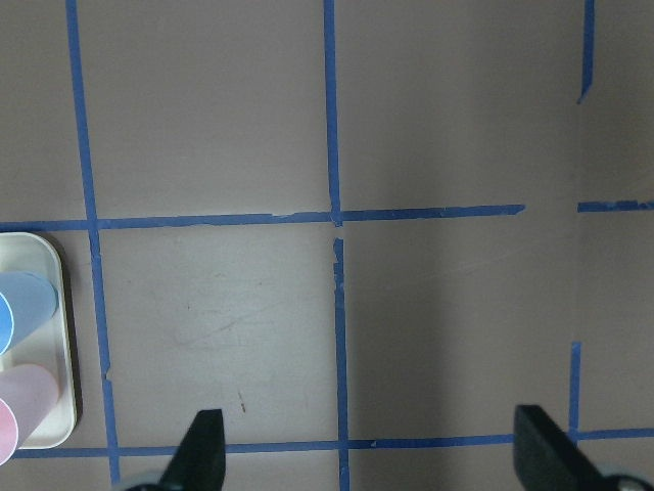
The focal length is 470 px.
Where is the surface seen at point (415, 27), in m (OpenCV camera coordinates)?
(0.080, -0.207, 0.446)

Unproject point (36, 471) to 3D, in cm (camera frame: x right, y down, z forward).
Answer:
(-31.2, 23.7, 50.0)

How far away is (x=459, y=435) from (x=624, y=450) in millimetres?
178

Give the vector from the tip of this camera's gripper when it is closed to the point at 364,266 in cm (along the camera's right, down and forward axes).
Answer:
(2.2, -3.8, 31.4)

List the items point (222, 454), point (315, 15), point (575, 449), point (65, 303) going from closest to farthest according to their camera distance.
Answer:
point (575, 449) → point (222, 454) → point (315, 15) → point (65, 303)

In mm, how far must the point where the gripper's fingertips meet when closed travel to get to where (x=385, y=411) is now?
355

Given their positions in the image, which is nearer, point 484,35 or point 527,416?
point 527,416

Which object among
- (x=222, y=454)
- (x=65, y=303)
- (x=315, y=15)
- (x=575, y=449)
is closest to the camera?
(x=575, y=449)

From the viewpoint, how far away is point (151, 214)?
46.7 centimetres

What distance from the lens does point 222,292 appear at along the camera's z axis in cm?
47.7

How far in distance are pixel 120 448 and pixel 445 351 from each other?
0.355 meters

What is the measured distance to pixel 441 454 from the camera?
50.0cm

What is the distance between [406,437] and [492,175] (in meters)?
0.283

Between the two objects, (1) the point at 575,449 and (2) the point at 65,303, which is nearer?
(1) the point at 575,449

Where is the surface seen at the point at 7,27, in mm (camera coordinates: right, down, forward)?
(-304, -208, 444)

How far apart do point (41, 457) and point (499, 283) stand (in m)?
0.511

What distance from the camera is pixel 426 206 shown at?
467 millimetres

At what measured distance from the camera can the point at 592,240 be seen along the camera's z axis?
0.472 metres

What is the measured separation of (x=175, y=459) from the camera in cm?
11.7

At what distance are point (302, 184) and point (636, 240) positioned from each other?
1.105 feet

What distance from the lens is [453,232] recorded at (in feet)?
1.544

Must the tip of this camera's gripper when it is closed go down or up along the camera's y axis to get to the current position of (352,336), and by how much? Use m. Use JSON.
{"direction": "down", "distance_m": 0.033}

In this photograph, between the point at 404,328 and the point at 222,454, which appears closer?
the point at 222,454

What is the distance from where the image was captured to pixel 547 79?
1.484 ft

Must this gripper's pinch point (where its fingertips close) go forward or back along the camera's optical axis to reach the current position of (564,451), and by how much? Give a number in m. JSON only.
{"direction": "back", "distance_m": 0.043}

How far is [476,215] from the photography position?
0.468 meters

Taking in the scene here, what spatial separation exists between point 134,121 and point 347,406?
1.166 ft
